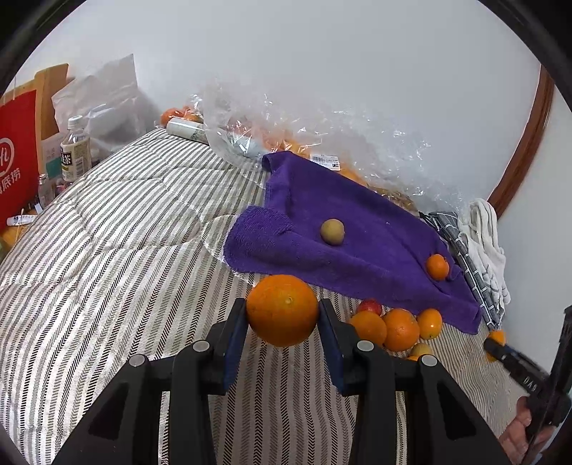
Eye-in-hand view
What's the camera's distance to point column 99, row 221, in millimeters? 141 mm from the camera.
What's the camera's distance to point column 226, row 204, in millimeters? 225 mm from the camera.
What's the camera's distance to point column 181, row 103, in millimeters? 387 mm from the camera.
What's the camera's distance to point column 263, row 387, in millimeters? 113 mm from the camera.
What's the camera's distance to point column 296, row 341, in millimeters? 108 mm from the camera.
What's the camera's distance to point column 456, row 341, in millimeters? 212 mm from the camera.
